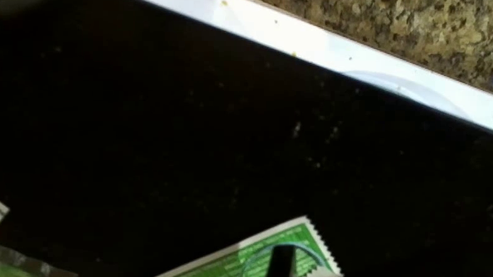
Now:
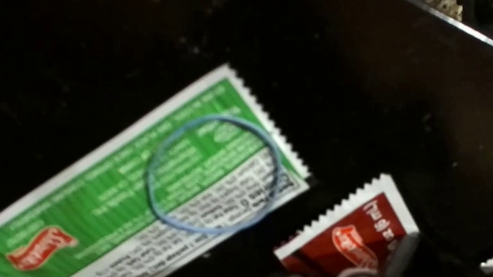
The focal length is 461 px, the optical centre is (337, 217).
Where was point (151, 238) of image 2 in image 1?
out of view
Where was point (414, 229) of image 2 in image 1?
out of view
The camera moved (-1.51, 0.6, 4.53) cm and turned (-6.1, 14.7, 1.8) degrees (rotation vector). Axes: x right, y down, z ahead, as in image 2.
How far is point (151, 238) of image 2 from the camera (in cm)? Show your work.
Same point in image 1: out of view, so can't triangulate
Depth by eye ≈ 14.0 cm
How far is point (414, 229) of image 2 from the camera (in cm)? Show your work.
Same point in image 1: out of view, so can't triangulate
Depth by eye ≈ 15.9 cm
